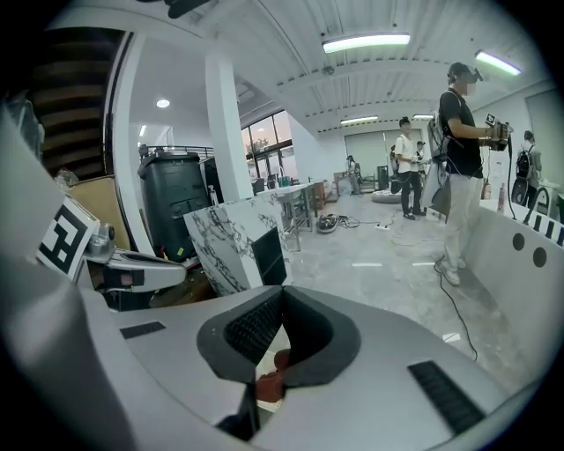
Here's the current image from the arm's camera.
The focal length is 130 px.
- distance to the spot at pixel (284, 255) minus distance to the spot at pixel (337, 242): -71.3 centimetres.
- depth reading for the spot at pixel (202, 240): 70.8 centimetres.
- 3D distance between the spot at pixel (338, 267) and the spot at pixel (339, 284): 24.2 centimetres.
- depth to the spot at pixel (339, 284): 99.2 centimetres.
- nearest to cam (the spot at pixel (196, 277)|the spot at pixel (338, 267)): The spot at pixel (196, 277).
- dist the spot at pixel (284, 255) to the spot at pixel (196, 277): 72.9 centimetres.
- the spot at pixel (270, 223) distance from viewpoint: 82.6 centimetres.
